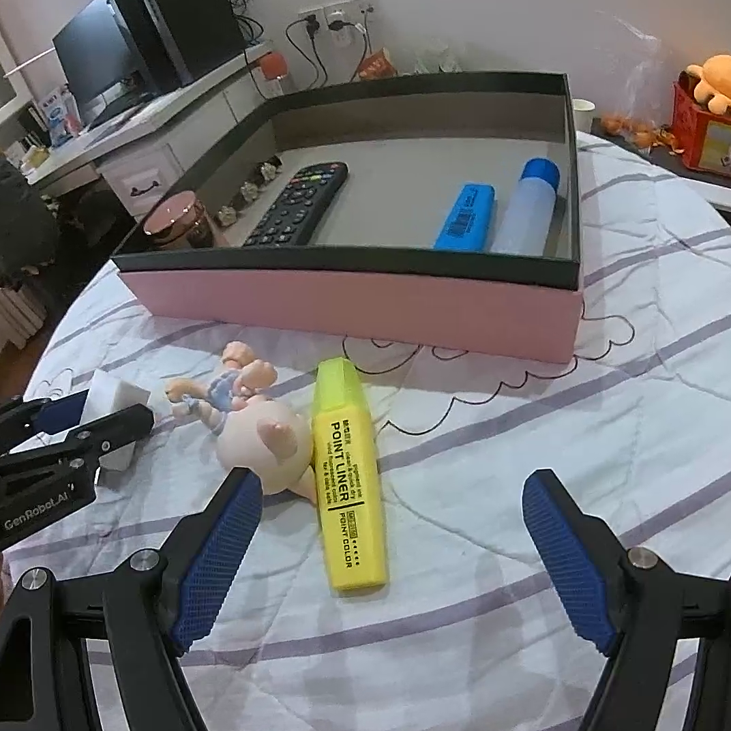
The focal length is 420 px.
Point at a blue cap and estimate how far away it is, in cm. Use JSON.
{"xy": [543, 168], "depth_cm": 22.4}
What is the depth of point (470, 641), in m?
0.123
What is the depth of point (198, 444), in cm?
20.0
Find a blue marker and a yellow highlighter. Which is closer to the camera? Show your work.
Blue marker: pixel (467, 224), depth ≈ 21.8 cm
Yellow highlighter: pixel (346, 461), depth ≈ 16.3 cm
Depths: 16.3 < 21.8
Closer to the camera: yellow highlighter
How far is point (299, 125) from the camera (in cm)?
35.0
